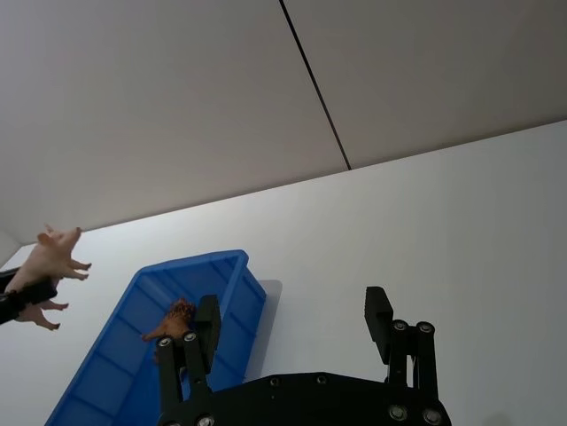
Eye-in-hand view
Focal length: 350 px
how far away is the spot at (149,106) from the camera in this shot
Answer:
~0.59 meters
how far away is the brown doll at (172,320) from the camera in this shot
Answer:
~0.42 meters
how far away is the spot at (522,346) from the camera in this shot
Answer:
~0.28 meters
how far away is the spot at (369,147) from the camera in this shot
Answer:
~0.54 meters
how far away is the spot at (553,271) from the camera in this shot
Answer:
~0.32 meters
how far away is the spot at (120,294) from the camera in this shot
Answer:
~0.58 meters
